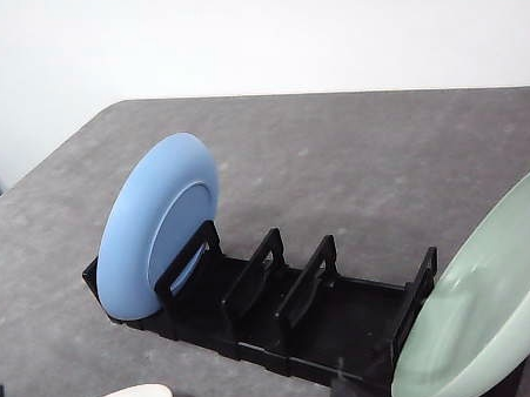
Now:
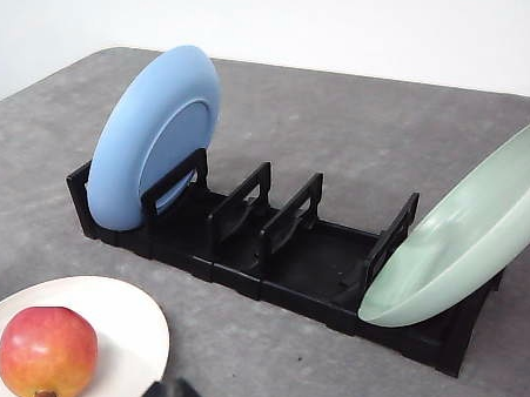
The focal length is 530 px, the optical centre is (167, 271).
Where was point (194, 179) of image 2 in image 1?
[207, 248]
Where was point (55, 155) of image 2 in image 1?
[76, 233]
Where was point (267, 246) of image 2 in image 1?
[285, 324]
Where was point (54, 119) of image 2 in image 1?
[71, 192]
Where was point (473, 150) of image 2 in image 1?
[497, 163]
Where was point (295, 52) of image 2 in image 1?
[295, 79]
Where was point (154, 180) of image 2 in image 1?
[164, 265]
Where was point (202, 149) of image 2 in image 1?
[209, 221]
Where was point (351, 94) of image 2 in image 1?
[360, 115]
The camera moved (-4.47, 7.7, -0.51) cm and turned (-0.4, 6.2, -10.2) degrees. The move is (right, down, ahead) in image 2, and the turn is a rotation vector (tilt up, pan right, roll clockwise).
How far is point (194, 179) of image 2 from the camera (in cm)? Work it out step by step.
Match in image 1: (207, 248)
Lens distortion: small
With the camera's turn undone = (207, 248) rotated by (0.4, -6.2, 10.2) degrees = (154, 247)
Shift in y = 247 - 179 = 68 px
Pixels from centre = 247 - 271 = -24 px
Depth = (focal length · move down - pixels from centre · move ahead) / shift = (530 · 7.7 - (-24) · (-0.51)) / 68 = (4081 - 12.24) / 68 = 4068.76 / 68 = 59.8 cm
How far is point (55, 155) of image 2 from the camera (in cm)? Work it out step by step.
Match in image 1: (76, 233)
Lens distortion: small
With the camera's turn undone = (76, 233) rotated by (0.4, -6.2, 10.2) degrees = (25, 207)
Shift in y = 207 - 155 = 52 px
Pixels from centre = 207 - 271 = -64 px
Depth = (focal length · move down - pixels from centre · move ahead) / shift = (530 · 7.7 - (-64) · (-0.51)) / 52 = (4081 - 32.64) / 52 = 4048.36 / 52 = 77.9 cm
